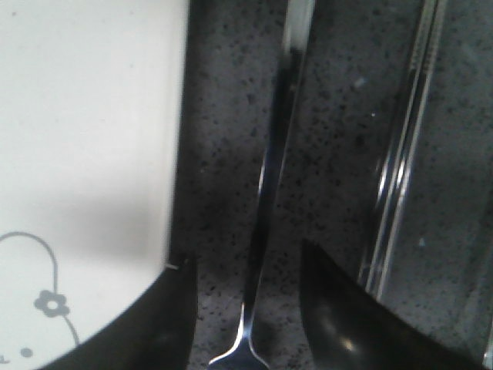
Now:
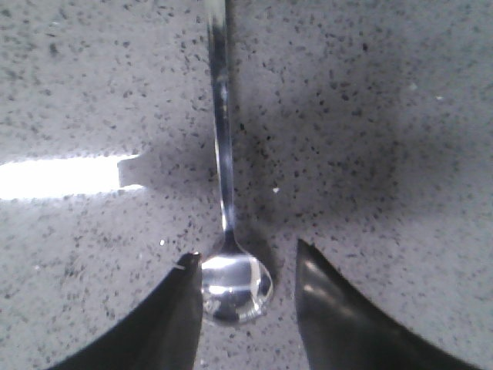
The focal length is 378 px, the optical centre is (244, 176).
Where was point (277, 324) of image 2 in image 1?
out of view
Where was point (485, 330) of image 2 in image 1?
out of view
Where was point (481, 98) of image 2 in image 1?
out of view
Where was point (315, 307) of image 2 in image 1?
on the gripper
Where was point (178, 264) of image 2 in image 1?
on the gripper
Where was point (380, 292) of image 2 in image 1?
out of view
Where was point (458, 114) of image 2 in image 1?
out of view
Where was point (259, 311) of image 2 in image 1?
out of view
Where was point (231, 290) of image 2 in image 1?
out of view
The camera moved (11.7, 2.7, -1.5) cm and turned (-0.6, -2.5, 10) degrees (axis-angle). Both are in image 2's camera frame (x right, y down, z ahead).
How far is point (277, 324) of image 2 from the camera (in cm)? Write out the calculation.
Same point in image 1: out of view, so can't triangulate
Estimated depth ≈ 18.4 cm
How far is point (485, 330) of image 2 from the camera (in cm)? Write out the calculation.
Same point in image 1: out of view, so can't triangulate
Estimated depth ≈ 19.3 cm
